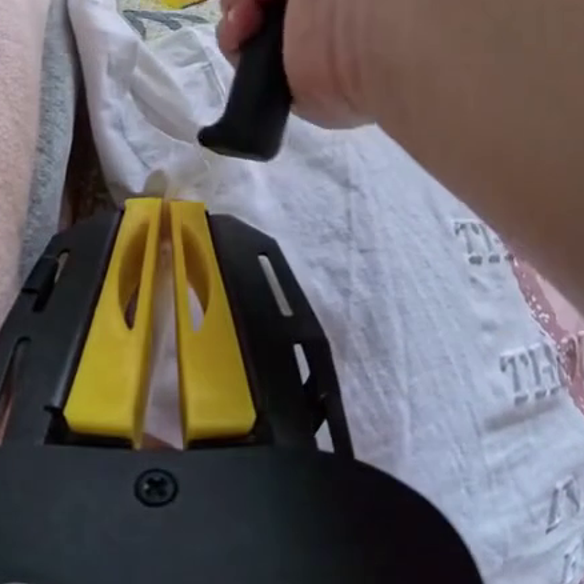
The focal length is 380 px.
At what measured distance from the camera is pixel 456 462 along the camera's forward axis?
0.808 feet

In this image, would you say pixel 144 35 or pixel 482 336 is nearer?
pixel 482 336

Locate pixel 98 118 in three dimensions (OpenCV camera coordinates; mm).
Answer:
(-155, -141, 255)

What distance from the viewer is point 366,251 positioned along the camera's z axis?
0.290 m

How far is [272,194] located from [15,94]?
0.720 feet

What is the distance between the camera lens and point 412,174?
0.322 metres

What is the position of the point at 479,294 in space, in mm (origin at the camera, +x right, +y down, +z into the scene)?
(148, 8, 291)

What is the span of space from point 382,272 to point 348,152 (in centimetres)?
11.4

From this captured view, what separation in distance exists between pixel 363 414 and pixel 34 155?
0.264 meters

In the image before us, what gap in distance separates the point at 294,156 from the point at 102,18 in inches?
9.08

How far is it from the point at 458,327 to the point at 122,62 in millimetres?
370

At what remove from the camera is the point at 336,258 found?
28.9 centimetres

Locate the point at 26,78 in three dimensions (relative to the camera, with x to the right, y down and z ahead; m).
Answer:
(-0.154, -0.125, 0.158)

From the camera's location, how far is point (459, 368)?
0.269 m

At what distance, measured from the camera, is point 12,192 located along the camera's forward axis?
14.5 centimetres

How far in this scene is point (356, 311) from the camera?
0.906 feet

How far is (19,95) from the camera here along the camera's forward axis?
15.0cm

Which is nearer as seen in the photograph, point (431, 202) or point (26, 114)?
point (26, 114)

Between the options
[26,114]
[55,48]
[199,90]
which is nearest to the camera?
[26,114]

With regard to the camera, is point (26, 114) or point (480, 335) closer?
point (26, 114)

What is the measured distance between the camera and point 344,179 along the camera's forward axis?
314 millimetres

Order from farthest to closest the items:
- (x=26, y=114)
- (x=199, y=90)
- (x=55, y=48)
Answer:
(x=199, y=90) → (x=55, y=48) → (x=26, y=114)

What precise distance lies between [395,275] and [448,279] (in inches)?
1.77
